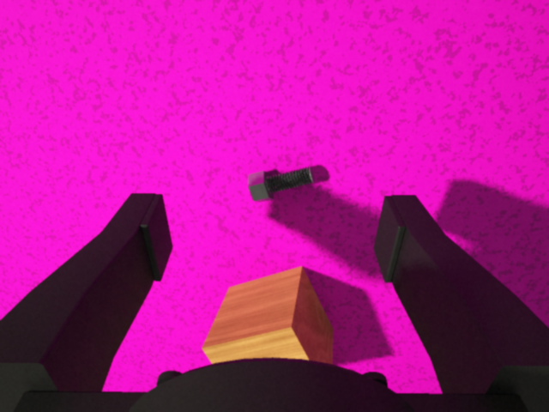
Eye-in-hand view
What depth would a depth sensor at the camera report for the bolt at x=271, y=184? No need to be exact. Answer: Approximately 16 centimetres.
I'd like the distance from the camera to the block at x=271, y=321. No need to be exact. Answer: Approximately 16 centimetres.
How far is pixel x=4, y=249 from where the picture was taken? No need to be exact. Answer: Approximately 22 centimetres.
